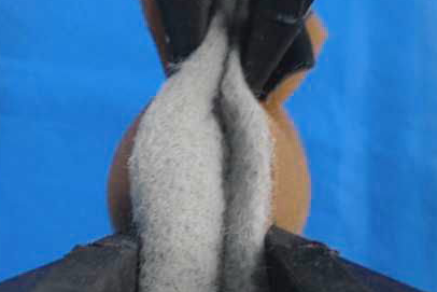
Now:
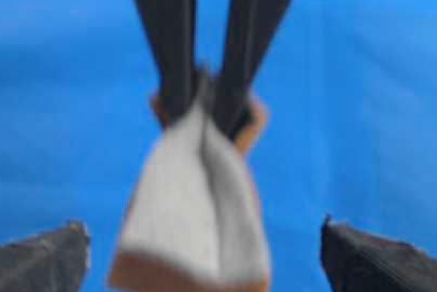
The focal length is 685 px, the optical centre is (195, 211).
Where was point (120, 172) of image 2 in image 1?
[109, 54]
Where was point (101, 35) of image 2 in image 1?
out of view
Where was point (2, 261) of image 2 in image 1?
on the gripper
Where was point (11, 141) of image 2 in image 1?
out of view
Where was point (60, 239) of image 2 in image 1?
on the gripper
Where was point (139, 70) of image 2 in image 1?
out of view
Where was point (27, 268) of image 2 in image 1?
on the gripper
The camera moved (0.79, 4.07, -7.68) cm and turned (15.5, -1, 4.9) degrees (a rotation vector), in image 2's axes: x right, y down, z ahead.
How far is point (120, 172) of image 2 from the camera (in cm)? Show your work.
In image 1: (109, 54)
Lens distortion: small
Corrected for the turn = (109, 54) rotated by (-15.5, 1, -4.9) degrees = (118, 249)
Disparity in y = 249 - 172 = 77 px
Pixels from centre = 249 - 211 = 38 px
Depth = (focal length * move down - pixels from centre * move ahead) / disparity = (685 * 4.07 - 38 * (-7.68)) / 77 = (2787.95 - (-291.84)) / 77 = 3079.79 / 77 = 40.0 cm
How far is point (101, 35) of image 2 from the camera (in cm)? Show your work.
In image 1: out of view, so can't triangulate
Depth by eye: about 45.4 cm
